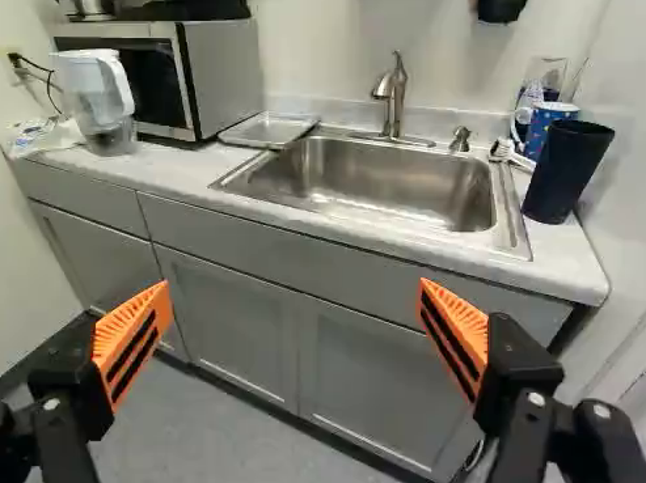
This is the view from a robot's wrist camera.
**Question:** What's the distance from my viewpoint to the microwave at pixel x=174, y=72? (Unit: cm)
**Answer:** 76.1

**Question:** how far away is the sink at pixel x=389, y=185 from the camera in this shot
(Unit: cm)
**Answer:** 92.2

**Question:** How far does the camera sit from the shallow metal tray at pixel x=270, y=130? (Unit: cm)
**Answer:** 95.4

**Question:** How long would the tall dark cup at pixel x=568, y=168 be if I held it up to a ruler? (Unit: cm)
**Answer:** 18.1

**Question:** How far is the tall dark cup at pixel x=568, y=168 from me, looking through this camera? (Unit: cm)
**Answer:** 49.1

